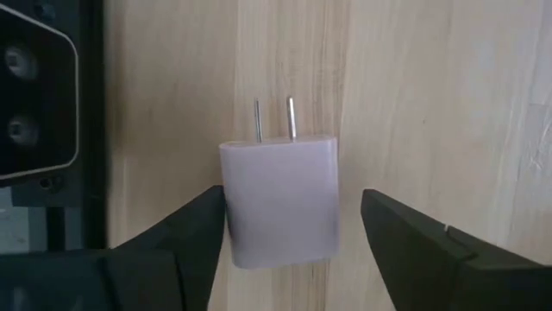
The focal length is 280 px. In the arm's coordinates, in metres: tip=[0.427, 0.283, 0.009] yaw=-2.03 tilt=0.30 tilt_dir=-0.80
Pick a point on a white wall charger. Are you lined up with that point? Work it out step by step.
White wall charger: at (280, 199)
Where the gripper would land: (304, 204)
Error right in the picture ≈ -0.012 m
Error up in the picture ≈ 0.005 m
Picture right, in the arm's axes = (cos(yaw), sin(yaw)) = (cos(-2.03), sin(-2.03)) = (-0.443, -0.896)
Picture up, in the arm's axes = (-sin(yaw), cos(yaw)) = (0.896, -0.443)
Move = error right × picture right + error up × picture up = -0.012 × (-0.443, -0.896) + 0.005 × (0.896, -0.443) = (0.010, 0.009) m
Target = tip + move = (0.427, 0.283) + (0.010, 0.009) = (0.437, 0.292) m
Length of the move = √(0.010² + 0.009²) = 0.013 m
Lined up (within 0.02 m)? 0.013 < 0.02, so yes
